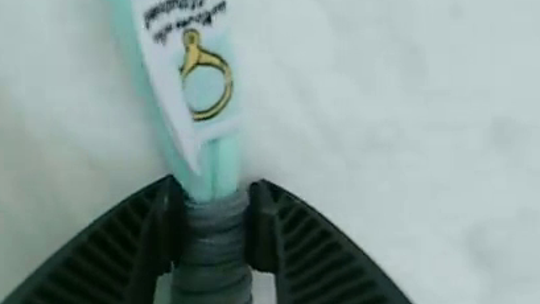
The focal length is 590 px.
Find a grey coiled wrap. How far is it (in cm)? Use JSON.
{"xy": [211, 276], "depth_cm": 12.4}
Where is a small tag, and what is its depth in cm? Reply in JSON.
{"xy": [181, 16], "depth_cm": 11.0}
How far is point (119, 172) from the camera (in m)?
0.132
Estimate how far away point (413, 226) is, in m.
0.132
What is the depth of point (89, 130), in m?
0.129
